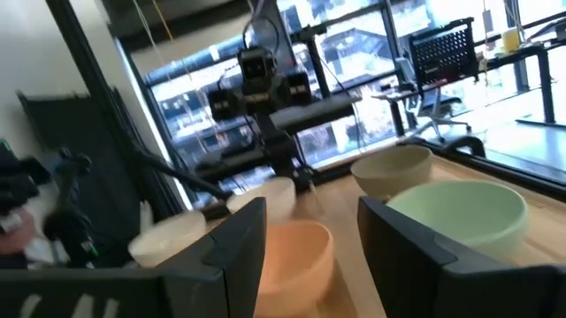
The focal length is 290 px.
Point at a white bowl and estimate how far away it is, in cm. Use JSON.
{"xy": [165, 233], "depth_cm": 63.0}
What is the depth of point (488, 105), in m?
3.59
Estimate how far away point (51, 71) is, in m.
2.60
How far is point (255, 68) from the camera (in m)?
0.54
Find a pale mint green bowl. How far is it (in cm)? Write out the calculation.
Pixel: (472, 210)
Edge pixels: (419, 185), (524, 233)
Apparent size = √((524 − 419)² + (233 − 185)²) = 115 px
Physical size ≈ 14.4 cm
Distance from the camera = focal length × physical size ÷ apparent size = 290 × 14.4 ÷ 115 = 36.3 cm
